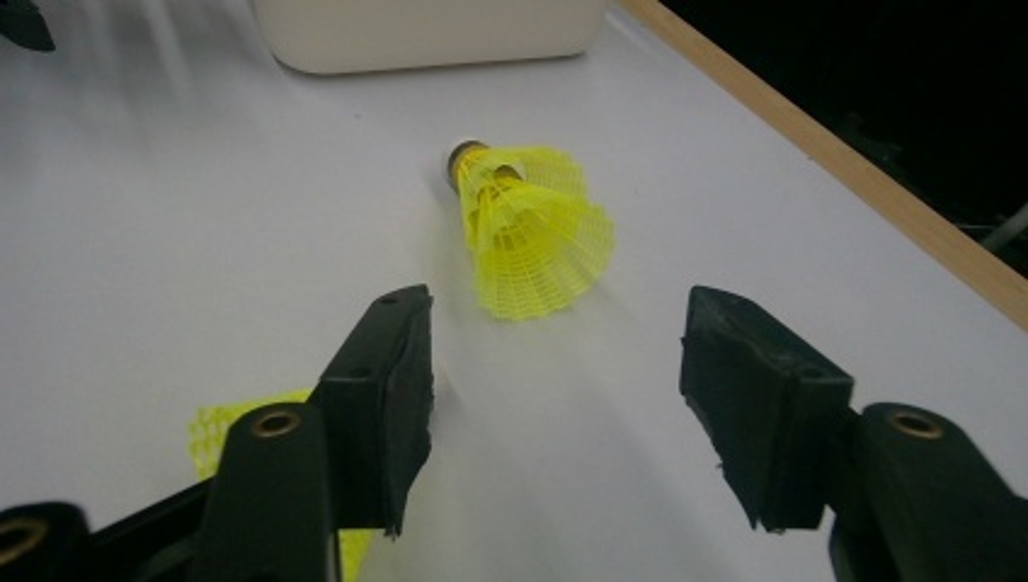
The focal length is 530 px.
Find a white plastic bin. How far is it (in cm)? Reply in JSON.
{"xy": [425, 30], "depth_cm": 32.9}
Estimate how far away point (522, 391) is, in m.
0.220
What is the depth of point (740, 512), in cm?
20.5
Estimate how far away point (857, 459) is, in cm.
6.5
